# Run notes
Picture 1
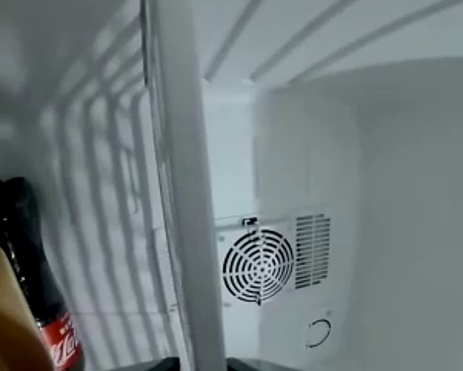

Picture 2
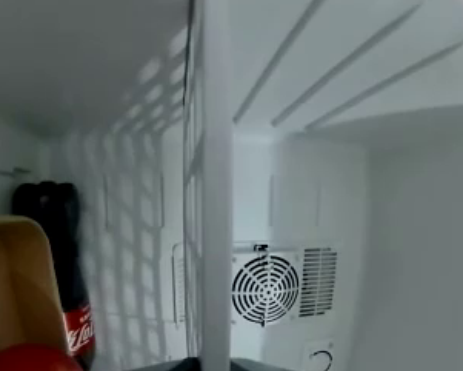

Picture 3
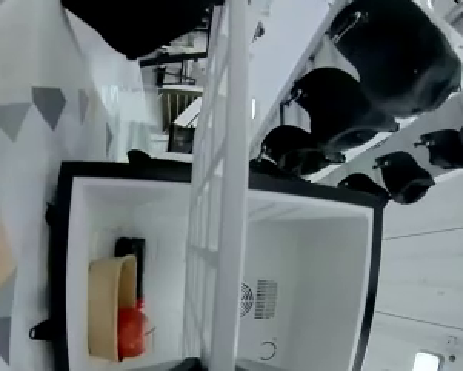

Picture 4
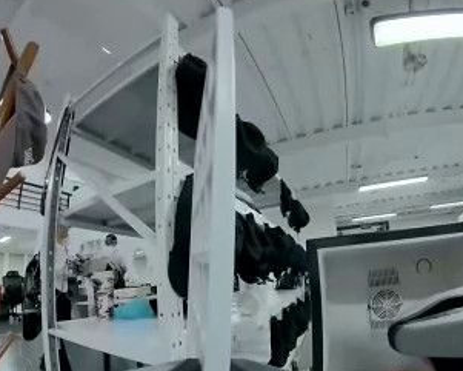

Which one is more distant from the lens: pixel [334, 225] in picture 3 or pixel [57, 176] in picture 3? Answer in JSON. {"estimate": "pixel [334, 225] in picture 3"}
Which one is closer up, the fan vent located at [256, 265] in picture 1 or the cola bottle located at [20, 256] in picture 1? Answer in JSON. {"estimate": "cola bottle"}
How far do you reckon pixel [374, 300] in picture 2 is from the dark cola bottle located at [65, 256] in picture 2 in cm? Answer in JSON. {"estimate_cm": 33.7}
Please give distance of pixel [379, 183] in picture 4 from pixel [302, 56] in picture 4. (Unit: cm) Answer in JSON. {"estimate_cm": 327.1}
